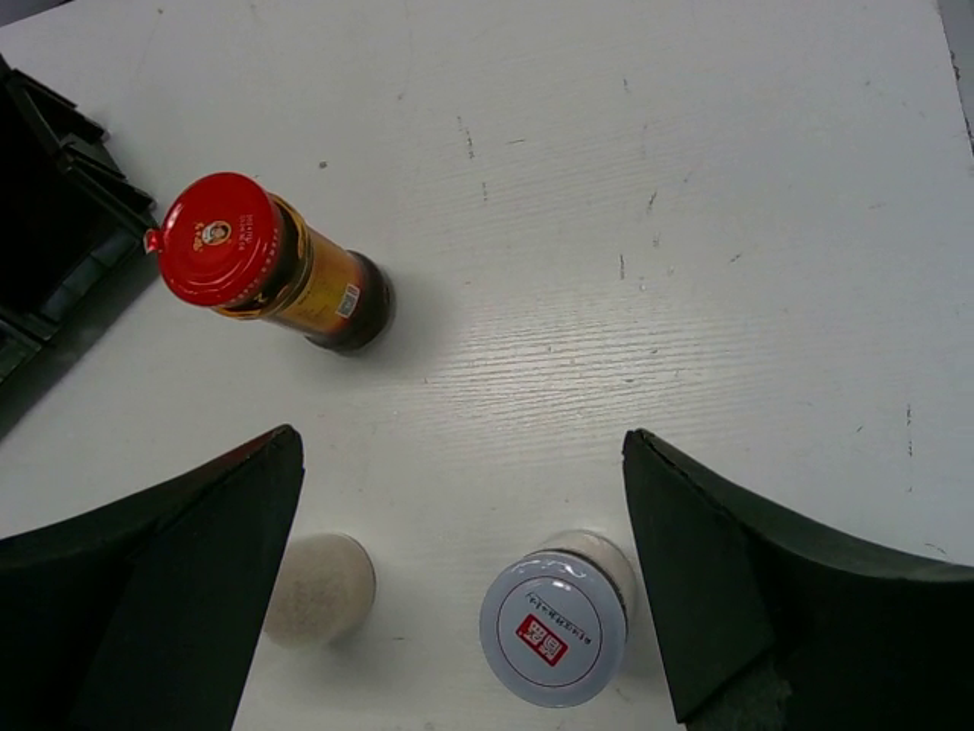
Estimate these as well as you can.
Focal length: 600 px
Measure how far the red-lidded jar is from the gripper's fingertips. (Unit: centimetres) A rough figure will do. About 18 centimeters straight-line.
